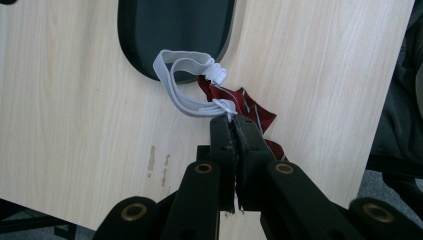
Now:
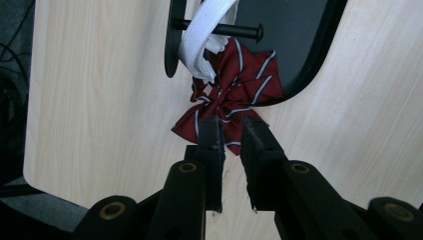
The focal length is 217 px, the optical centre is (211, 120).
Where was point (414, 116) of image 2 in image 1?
[333, 78]
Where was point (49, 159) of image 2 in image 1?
[7, 164]
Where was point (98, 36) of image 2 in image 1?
[47, 43]
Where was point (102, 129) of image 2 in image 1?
[53, 128]
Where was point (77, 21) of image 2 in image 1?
[29, 32]
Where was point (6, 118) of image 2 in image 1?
hidden
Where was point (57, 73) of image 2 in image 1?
[14, 80]
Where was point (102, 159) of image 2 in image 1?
[54, 158]
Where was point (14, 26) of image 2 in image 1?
hidden
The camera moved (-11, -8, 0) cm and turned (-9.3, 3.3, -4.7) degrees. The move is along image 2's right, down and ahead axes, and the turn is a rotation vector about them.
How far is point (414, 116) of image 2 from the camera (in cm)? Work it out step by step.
In image 1: (333, 78)
Lens distortion: small
With the camera's turn undone = (333, 78) rotated by (9.3, -3.3, 4.7) degrees = (326, 52)
Parallax in x = 326 - 414 = -88 px
Pixels from centre = 326 - 211 = 115 px
Depth = (focal length × move right - pixels from centre × move ahead) / parallax = (217 × (-11) - 115 × 0) / (-88) = (-2387 - 0) / (-88) = -2387 / (-88) = 27.1 cm
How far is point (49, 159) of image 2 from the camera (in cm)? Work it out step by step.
In image 1: (7, 164)
Lens distortion: small
With the camera's turn undone = (7, 164) rotated by (9.3, -3.3, 4.7) degrees = (-16, 112)
Parallax in x = -16 - 49 = -65 px
Pixels from centre = -16 - 211 = -227 px
Depth = (focal length × move right - pixels from centre × move ahead) / parallax = (217 × (-11) - (-227) × 0) / (-65) = (-2387 - 0) / (-65) = -2387 / (-65) = 36.7 cm
